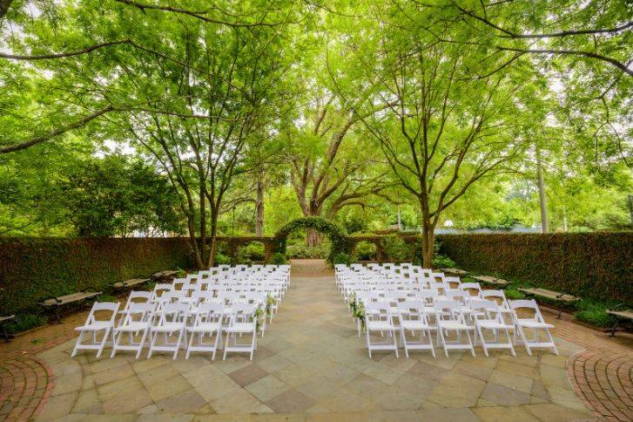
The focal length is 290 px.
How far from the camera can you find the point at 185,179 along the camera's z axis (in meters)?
12.1

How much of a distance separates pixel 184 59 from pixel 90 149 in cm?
439

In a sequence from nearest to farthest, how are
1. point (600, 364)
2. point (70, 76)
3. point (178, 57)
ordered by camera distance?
point (600, 364) < point (70, 76) < point (178, 57)

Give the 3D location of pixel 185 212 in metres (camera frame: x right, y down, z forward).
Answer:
(-5.63, 0.06, 12.27)

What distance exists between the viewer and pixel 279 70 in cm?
1073

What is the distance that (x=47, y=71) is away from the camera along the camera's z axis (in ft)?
25.4

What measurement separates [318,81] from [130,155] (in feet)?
27.8

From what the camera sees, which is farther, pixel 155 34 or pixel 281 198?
pixel 281 198

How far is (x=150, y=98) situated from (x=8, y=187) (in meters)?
3.92

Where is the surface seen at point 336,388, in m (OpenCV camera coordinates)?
(0.25, 2.25, 3.63)

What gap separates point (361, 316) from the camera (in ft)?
17.9

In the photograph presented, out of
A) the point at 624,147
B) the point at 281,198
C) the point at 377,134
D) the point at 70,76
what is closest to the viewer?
the point at 624,147

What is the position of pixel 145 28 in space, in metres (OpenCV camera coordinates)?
(-4.66, -4.98, 7.83)

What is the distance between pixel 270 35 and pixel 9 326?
29.7ft

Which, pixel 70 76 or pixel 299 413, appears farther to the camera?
pixel 70 76

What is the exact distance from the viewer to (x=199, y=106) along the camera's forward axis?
11.0 metres

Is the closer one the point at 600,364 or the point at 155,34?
the point at 600,364

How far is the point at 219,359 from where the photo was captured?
456 cm

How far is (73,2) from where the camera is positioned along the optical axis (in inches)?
290

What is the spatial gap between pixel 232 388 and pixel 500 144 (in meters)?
12.0

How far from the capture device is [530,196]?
14.1 metres

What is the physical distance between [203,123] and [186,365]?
9329 millimetres

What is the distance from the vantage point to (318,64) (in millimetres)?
12445
